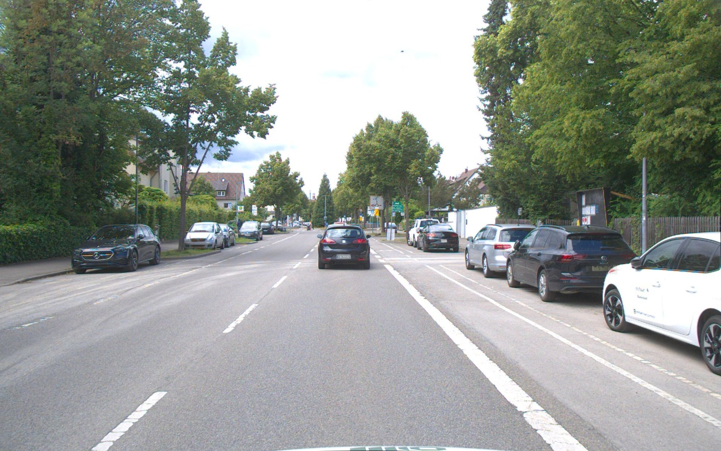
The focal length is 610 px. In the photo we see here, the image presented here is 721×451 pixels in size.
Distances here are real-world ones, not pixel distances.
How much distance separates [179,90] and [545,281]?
23437 millimetres

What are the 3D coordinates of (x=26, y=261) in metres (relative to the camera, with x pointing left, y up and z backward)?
(12.20, -1.34, -21.79)

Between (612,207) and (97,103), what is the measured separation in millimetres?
22702

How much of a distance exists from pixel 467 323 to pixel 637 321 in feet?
7.94

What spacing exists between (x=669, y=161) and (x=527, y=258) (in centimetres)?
504

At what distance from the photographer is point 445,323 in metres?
9.47

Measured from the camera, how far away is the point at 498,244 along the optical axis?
16672mm

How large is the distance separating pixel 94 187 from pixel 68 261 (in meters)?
6.96

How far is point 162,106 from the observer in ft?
99.2

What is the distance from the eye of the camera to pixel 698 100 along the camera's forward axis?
47.1 feet

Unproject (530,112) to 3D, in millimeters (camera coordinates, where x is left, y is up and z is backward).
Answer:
(-9052, 5767, -33535)

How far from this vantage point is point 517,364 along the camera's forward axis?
264 inches

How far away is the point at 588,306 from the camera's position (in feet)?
37.5

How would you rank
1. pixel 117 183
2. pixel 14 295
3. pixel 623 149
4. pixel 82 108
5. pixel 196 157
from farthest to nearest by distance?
pixel 117 183 → pixel 196 157 → pixel 82 108 → pixel 623 149 → pixel 14 295

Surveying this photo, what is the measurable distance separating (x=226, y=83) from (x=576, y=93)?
1578cm

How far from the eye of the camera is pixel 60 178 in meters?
24.0

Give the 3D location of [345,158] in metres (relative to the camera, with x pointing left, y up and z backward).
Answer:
(2.36, 6.89, -68.62)

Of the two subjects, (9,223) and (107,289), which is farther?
(9,223)

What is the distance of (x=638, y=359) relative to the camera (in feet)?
23.2

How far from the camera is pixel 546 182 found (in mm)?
28249

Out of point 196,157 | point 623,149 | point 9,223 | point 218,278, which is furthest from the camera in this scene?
point 196,157

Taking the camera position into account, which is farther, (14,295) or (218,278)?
(218,278)

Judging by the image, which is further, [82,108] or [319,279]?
[82,108]
